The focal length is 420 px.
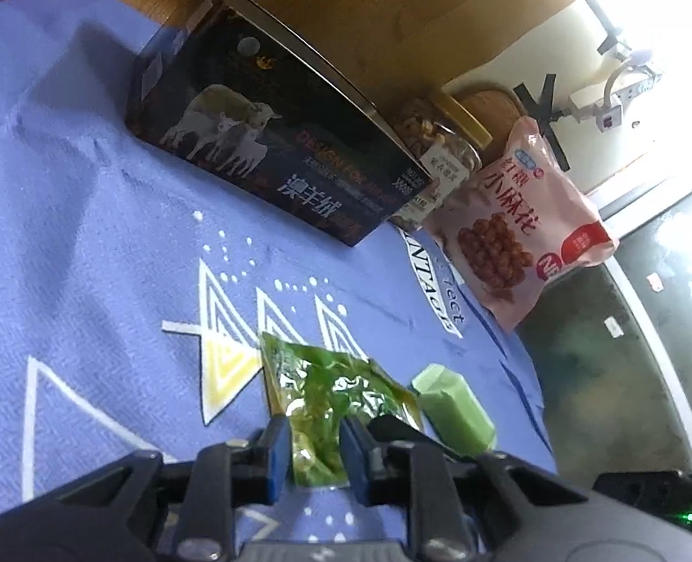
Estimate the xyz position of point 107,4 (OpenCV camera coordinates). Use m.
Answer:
(-0.187, -0.236, 0.243)

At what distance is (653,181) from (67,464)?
0.91 metres

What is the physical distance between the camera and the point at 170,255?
16.2 cm

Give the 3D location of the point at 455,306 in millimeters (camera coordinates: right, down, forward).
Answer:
(122, 26, 452)

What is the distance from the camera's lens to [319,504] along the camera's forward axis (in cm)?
15.1

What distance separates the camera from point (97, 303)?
121 mm

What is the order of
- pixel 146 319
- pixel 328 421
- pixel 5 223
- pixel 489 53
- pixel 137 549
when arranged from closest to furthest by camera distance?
1. pixel 137 549
2. pixel 5 223
3. pixel 146 319
4. pixel 328 421
5. pixel 489 53

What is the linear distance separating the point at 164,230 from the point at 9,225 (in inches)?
2.76

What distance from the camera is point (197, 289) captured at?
0.538 ft

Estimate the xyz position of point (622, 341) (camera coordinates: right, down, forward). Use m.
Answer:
(0.482, 0.090, 0.602)

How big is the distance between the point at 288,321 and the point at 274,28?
0.24m

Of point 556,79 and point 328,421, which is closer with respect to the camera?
point 328,421

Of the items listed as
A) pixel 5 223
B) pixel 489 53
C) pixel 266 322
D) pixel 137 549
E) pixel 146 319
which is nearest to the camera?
pixel 137 549

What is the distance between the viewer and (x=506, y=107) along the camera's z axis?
0.50m

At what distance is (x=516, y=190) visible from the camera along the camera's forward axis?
1.713ft

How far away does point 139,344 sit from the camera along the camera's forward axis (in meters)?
0.13

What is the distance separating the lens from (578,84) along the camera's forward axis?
495 mm

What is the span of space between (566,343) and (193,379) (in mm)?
703

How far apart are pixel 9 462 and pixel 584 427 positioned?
748 millimetres

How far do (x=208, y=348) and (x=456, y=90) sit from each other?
467 millimetres

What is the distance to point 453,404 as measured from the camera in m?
0.27

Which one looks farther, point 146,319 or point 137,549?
point 146,319

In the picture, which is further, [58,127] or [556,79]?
[556,79]
